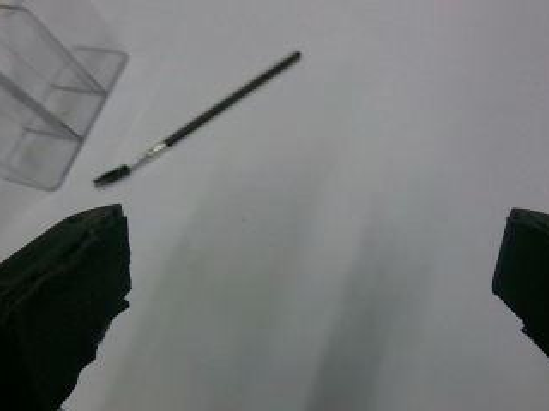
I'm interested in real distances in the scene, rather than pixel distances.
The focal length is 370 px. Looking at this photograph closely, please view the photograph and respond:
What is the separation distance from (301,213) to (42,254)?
0.542 feet

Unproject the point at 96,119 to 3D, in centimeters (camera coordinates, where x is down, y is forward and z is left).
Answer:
(-6.5, 27.9, 13.4)

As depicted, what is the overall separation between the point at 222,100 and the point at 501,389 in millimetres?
235

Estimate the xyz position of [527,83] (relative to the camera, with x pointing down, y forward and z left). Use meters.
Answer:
(-0.076, 0.227, -0.156)

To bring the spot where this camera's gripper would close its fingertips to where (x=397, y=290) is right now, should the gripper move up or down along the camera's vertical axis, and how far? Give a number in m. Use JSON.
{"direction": "down", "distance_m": 0.039}

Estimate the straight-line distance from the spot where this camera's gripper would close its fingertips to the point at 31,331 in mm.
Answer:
74

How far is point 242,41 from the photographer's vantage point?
0.282 m

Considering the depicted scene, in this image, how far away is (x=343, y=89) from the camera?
0.819 ft

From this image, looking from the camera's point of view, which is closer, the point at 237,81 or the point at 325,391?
the point at 325,391

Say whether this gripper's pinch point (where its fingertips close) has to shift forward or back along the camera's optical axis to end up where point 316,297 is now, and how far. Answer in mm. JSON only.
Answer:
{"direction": "forward", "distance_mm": 91}

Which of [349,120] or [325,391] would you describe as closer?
[325,391]

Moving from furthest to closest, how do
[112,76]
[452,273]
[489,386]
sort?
[112,76]
[452,273]
[489,386]

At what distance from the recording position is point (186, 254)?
0.226 metres

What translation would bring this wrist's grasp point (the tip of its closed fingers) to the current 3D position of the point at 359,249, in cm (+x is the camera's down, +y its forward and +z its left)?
(1.8, 9.6, -3.7)

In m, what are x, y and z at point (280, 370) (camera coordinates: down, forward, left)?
(0.086, 0.192, -0.003)

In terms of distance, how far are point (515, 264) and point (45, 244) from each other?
100mm

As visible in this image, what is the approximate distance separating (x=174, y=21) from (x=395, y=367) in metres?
0.298

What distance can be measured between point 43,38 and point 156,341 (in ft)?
0.645

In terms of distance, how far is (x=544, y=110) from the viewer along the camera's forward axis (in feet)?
0.716

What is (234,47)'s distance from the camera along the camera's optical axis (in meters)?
0.281

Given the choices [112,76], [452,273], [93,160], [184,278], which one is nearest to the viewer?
[452,273]

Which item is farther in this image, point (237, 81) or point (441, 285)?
point (237, 81)

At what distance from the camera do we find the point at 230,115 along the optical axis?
0.259 meters

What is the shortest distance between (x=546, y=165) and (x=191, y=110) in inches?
8.87

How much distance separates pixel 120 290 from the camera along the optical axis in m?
0.085

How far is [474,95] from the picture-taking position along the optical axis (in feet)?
0.756

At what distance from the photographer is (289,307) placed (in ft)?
0.668
